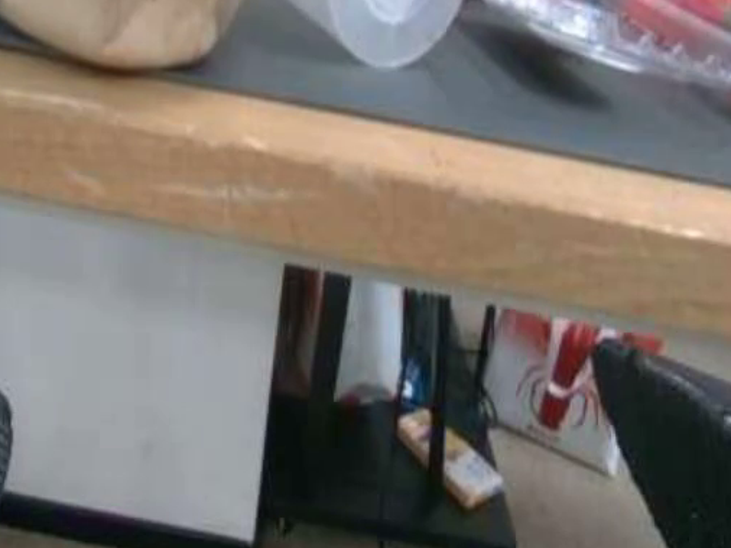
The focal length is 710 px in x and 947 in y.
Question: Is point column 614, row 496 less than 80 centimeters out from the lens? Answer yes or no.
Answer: No

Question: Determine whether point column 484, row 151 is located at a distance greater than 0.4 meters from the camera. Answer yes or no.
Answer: No

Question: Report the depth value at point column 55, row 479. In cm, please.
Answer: 97.4

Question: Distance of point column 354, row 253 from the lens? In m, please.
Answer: 0.185

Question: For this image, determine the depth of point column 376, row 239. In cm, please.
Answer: 18.5

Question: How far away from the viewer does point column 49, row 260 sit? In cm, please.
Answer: 86.6

